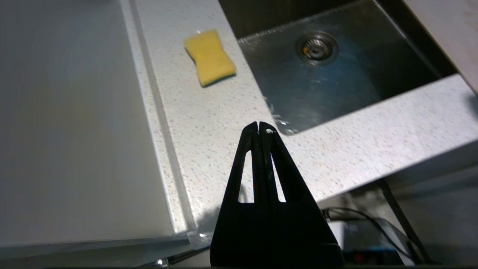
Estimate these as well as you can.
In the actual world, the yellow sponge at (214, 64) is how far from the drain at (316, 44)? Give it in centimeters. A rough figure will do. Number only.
43
